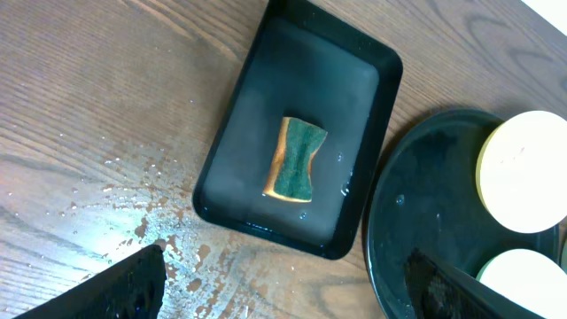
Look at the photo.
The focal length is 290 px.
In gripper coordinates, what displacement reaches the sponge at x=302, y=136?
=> right by 0.7 inches / down by 1.9 inches / forward by 9.2 inches
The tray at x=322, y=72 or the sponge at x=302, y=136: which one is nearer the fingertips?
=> sponge
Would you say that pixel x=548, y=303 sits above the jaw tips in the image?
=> no
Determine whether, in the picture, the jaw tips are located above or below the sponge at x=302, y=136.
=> below
